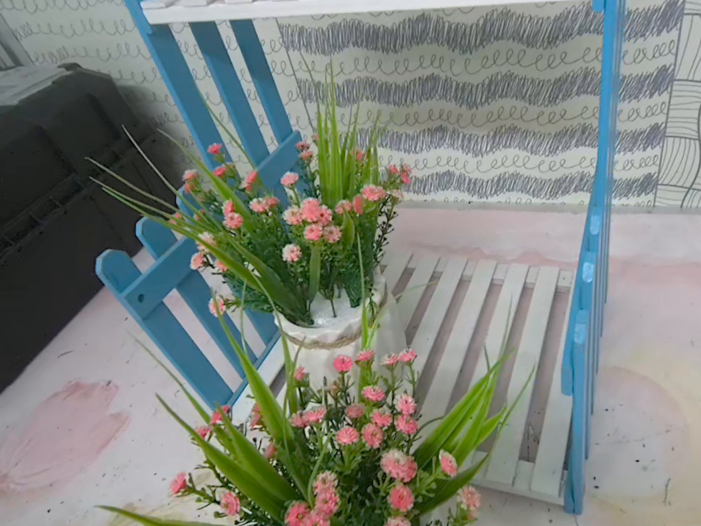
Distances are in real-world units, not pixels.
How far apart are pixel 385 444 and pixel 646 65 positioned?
1.390ft

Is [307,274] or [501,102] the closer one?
[307,274]

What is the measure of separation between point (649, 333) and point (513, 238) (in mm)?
177

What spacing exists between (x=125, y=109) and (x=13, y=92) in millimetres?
97

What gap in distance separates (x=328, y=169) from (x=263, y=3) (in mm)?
96

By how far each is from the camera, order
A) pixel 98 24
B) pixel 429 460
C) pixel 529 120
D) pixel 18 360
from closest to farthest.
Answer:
1. pixel 429 460
2. pixel 529 120
3. pixel 18 360
4. pixel 98 24

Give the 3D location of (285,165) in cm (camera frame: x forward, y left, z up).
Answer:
(46.7, 5.1, 7.9)

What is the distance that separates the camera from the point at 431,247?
548 mm

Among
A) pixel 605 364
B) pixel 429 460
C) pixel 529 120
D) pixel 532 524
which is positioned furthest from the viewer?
pixel 529 120

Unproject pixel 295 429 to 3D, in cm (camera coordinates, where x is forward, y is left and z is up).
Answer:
(24.7, 2.4, -7.5)

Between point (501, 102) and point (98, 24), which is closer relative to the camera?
point (501, 102)

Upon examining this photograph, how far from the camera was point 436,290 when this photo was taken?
0.48 m

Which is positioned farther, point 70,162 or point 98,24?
point 98,24

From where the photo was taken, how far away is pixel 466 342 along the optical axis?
42.1cm

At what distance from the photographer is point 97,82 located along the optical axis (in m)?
0.64

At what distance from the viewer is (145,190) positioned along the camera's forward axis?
2.269 ft

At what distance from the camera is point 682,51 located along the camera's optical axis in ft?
1.36

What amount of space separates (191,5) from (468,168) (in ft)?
1.14

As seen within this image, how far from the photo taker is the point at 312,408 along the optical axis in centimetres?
23.7

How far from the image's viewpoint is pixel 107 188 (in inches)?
24.82

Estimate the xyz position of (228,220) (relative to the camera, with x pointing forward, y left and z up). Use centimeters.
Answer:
(30.6, 6.4, 2.2)

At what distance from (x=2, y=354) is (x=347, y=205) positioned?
0.42 meters

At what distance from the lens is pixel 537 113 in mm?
510
